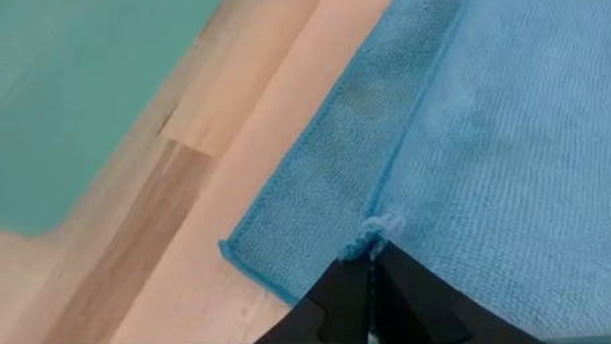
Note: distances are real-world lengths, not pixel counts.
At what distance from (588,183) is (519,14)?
0.095 metres

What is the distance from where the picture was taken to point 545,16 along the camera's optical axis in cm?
21.6

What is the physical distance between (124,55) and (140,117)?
0.046m

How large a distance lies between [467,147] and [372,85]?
0.186 feet

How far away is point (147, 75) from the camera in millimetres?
244

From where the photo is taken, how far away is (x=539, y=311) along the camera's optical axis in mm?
155

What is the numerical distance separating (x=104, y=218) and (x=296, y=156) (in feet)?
0.316

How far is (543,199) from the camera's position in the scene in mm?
174

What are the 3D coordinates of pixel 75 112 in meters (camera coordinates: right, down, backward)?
(-0.123, -0.032, -0.240)

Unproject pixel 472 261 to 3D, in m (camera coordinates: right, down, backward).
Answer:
(0.065, 0.035, -0.165)

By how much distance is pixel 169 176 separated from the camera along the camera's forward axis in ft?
0.710

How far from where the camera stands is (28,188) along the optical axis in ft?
0.727

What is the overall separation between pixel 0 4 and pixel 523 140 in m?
0.317

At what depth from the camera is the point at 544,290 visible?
0.158m

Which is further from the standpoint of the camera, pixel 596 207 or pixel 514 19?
pixel 514 19

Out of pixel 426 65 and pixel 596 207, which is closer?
pixel 596 207

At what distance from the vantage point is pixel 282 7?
0.844ft

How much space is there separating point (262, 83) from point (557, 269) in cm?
16.4

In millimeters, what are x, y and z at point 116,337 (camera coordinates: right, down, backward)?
(-80, 70, -185)

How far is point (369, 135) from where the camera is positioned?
20.2 cm
